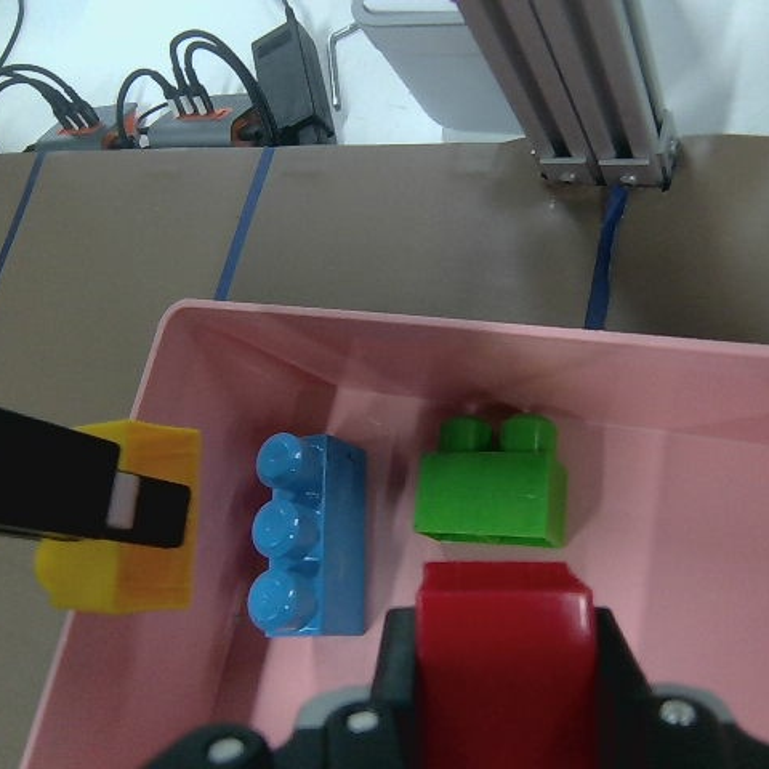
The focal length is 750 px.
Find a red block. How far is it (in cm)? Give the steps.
Location: (507, 633)
Opposite edges: (420, 665), (595, 665)
Span in pixels = 595 − 420 = 175 px
True span ≈ 3.1 cm
Depth = focal length × true span ÷ span in pixels = 750 × 3.1 ÷ 175 = 13.3 cm
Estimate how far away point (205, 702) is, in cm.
38.9
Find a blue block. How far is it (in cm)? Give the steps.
Location: (310, 529)
Opposite edges: (306, 438), (306, 635)
Span in pixels = 635 − 438 = 197 px
True span ≈ 9.0 cm
Depth = focal length × true span ÷ span in pixels = 750 × 9.0 ÷ 197 = 34.3 cm
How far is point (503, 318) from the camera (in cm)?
39.3
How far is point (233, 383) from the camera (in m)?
0.388
